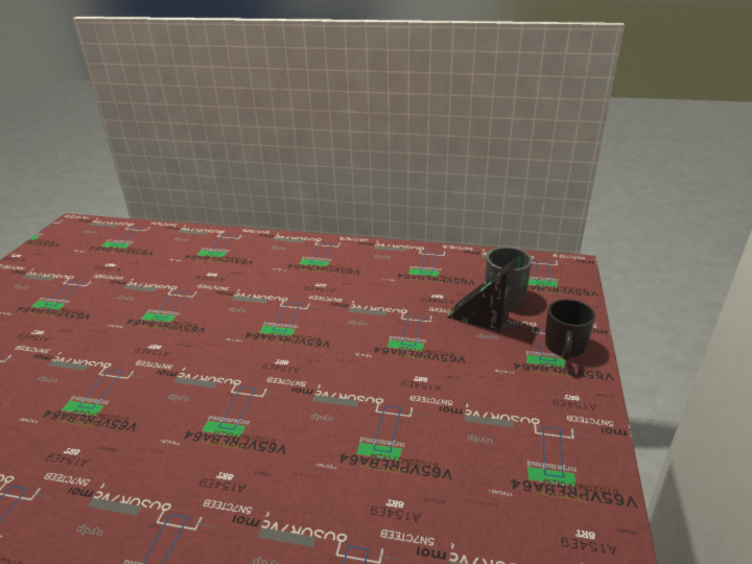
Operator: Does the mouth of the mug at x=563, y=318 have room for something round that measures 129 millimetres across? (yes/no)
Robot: No.
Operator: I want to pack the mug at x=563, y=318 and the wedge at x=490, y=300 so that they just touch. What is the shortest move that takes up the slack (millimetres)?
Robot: 71
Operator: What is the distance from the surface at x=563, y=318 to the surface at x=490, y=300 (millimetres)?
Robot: 130
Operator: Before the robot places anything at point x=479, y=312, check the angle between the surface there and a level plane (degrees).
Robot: 90
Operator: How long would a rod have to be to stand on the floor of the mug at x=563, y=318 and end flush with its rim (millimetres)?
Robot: 66
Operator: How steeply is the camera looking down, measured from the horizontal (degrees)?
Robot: 34
